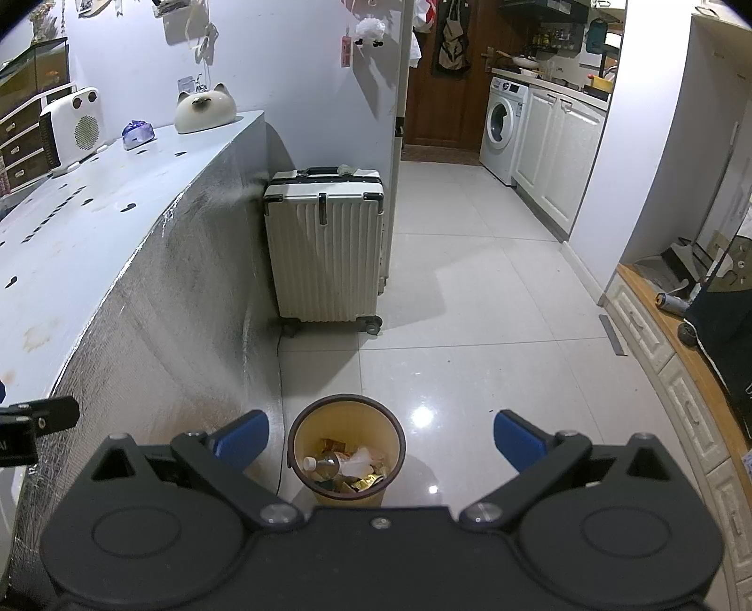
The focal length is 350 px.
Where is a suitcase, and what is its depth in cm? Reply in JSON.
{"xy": [325, 219], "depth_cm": 95.3}
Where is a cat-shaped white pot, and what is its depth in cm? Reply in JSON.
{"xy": [199, 111], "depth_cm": 68.8}
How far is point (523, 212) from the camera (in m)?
2.17
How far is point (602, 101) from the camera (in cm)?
122.1
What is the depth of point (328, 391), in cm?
110.4
